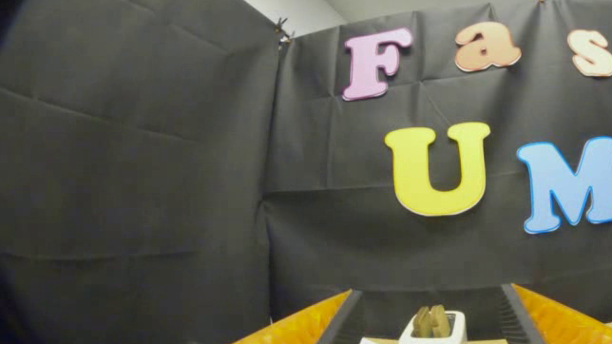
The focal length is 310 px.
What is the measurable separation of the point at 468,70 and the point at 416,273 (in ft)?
2.79

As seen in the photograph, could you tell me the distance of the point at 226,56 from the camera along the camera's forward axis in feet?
4.10

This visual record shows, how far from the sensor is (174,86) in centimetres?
101.6

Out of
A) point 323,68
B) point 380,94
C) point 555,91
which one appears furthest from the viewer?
point 323,68

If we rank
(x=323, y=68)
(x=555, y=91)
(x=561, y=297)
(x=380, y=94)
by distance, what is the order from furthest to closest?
(x=323, y=68)
(x=380, y=94)
(x=555, y=91)
(x=561, y=297)

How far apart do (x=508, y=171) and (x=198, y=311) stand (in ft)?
3.98

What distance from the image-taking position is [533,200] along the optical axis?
73.5 cm

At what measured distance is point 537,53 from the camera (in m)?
0.79

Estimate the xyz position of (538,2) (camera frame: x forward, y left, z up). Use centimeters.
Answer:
(79.6, -87.9, 83.4)

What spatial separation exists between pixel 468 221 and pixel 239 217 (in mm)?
866

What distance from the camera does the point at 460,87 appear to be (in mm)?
945

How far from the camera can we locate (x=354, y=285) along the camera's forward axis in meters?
1.02

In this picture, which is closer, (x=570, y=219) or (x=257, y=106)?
(x=570, y=219)

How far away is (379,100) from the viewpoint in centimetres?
113.9

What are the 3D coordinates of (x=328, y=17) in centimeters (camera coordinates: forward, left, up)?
(300.4, -10.3, 192.0)

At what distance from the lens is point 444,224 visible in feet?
2.91

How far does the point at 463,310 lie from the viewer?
0.80 m

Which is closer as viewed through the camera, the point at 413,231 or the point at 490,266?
the point at 490,266

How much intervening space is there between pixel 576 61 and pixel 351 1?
273.3cm

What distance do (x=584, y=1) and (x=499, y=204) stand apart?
1095 millimetres

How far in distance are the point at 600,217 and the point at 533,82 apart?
0.59 metres

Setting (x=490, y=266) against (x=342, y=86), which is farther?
(x=342, y=86)

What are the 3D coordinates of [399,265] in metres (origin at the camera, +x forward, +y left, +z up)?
(0.946, -0.294, -0.363)
